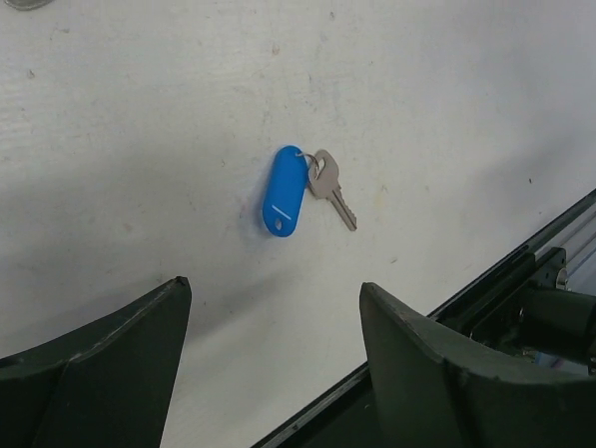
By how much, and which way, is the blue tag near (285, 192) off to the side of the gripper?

0.004 m right.

